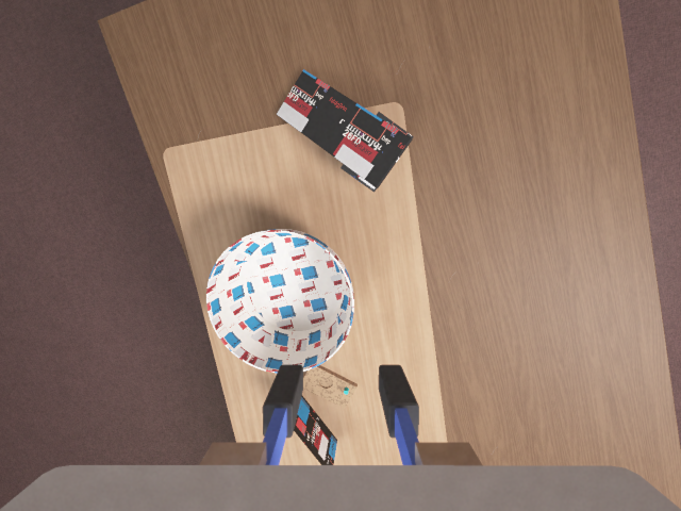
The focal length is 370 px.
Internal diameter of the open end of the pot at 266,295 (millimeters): 192
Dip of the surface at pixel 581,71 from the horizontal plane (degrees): 0
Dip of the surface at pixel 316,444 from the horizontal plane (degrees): 90
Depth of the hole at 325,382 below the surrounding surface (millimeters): 4
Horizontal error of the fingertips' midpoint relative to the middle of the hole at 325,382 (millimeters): 243
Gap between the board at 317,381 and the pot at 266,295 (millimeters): 47
